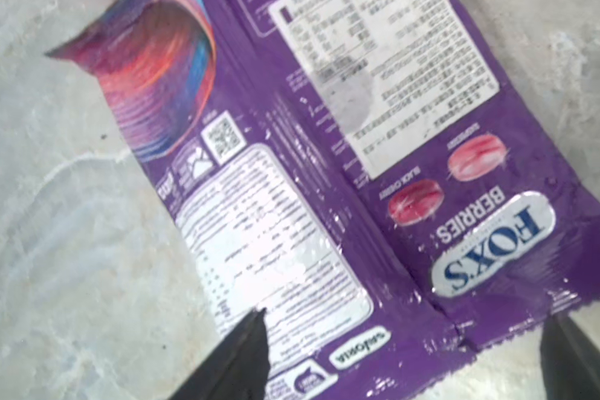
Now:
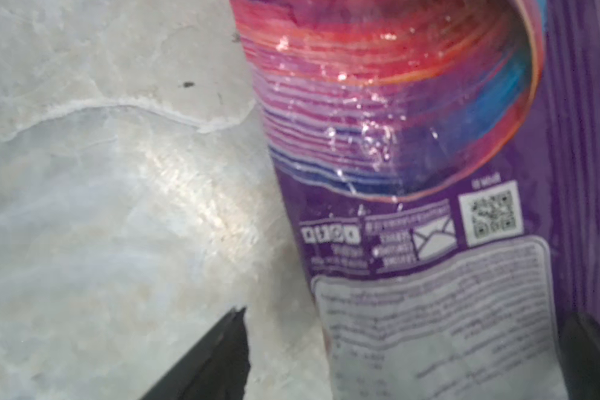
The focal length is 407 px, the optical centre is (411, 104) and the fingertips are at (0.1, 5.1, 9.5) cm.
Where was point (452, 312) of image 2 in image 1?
[229, 211]
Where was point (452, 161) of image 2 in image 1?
[190, 112]
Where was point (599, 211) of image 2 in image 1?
[291, 111]
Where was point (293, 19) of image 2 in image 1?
[110, 70]
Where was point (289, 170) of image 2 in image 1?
[139, 158]
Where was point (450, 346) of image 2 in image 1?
[239, 236]
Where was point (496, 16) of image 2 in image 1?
[183, 22]
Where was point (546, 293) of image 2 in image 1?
[285, 181]
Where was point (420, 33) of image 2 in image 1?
[150, 51]
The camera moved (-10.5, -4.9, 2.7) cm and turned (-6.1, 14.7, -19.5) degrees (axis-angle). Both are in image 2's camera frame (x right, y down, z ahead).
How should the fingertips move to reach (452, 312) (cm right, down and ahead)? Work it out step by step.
In image 1: (229, 211)
Lens distortion: small
With the camera's turn undone = (229, 211) rotated by (6.1, -14.7, 19.5) degrees = (66, 85)
Shift in x = 66 - 452 = -386 px
Pixels from centre = 66 - 411 = -345 px
Depth = (focal length × move right - pixels from centre × move ahead) / shift = (407 × (-10.5) - (-345) × 2.7) / (-386) = (-4273.5 - (-931.5)) / (-386) = -3342 / (-386) = 8.7 cm
Right of the camera ≈ 0.9 cm
Down from the camera ≈ 4.1 cm
Offset = (right, down, depth) - fingertips = (0.9, 4.1, 8.7) - (0.1, 5.1, 9.5) = (0.8, -1.0, -0.8) cm
Between the fingers? maybe
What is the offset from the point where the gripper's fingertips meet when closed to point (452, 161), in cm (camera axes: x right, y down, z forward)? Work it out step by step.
In image 1: (190, 112)
Lens distortion: small
With the camera's turn undone = (190, 112) rotated by (6.1, -14.7, 19.5) degrees = (47, -45)
Shift in x = 47 - 452 = -405 px
Pixels from centre = 47 - 411 = -364 px
Depth = (focal length × move right - pixels from centre × move ahead) / shift = (407 × (-10.5) - (-364) × 2.7) / (-405) = (-4273.5 - (-982.8)) / (-405) = -3290.7 / (-405) = 8.1 cm
Right of the camera = (x - centre x) × depth / focal length = (452 - 411) × 8.1 / 407 = 0.8 cm
Down from the camera = (y - centre y) × depth / focal length = (161 - 104) × 8.1 / 407 = 1.1 cm
Offset = (right, down, depth) - fingertips = (0.8, 1.1, 8.1) - (0.1, 5.1, 9.5) = (0.7, -4.0, -1.4) cm
Between the fingers? no
